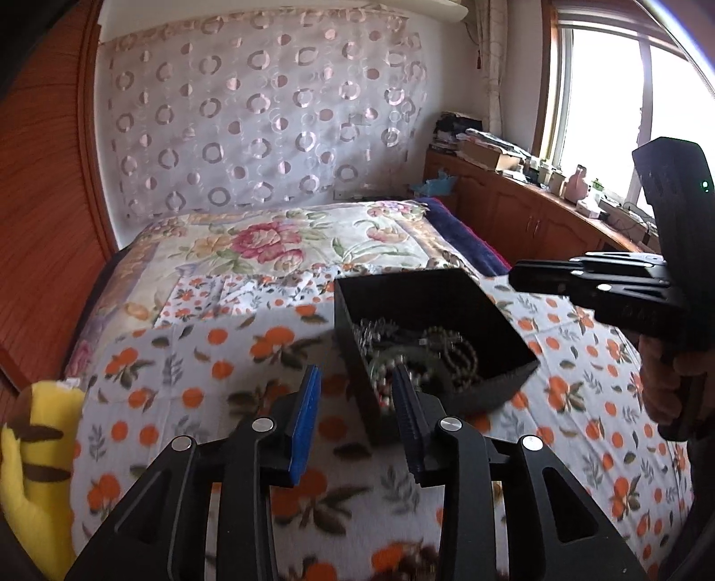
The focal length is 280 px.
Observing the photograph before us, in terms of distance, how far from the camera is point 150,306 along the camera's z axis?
0.591 metres

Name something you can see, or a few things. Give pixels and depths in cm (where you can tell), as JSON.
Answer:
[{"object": "bright window", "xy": [626, 90]}, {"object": "white blanket", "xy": [201, 357], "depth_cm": 22.1}, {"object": "jewelry", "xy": [428, 352], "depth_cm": 22.4}, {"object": "sheer curtain", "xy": [267, 111], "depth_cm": 140.5}, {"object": "black box", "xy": [447, 279], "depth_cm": 25.4}, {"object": "low wooden cabinet", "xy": [513, 209], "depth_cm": 134.2}]

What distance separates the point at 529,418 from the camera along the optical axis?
19.0cm

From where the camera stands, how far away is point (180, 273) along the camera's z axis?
74.9 cm

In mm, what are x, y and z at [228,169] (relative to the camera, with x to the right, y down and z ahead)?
(-864, -905, 1551)

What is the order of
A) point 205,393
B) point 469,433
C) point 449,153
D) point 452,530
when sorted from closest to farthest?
1. point 452,530
2. point 469,433
3. point 205,393
4. point 449,153

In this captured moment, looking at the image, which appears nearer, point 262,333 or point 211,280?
point 262,333

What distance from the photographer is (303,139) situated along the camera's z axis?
1.612 metres

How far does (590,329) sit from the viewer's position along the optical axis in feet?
0.930

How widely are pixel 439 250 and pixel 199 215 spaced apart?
1.062 meters

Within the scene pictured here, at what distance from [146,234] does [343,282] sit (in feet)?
3.779

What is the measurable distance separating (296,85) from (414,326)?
6.088ft

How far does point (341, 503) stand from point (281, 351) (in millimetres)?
140

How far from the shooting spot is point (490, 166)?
1.420 m

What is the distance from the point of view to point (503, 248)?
4.864 ft

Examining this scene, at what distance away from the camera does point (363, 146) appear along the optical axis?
1760 mm

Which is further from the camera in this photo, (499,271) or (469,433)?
(499,271)

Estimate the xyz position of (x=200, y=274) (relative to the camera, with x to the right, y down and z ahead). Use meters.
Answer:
(-0.496, -0.093, 0.770)
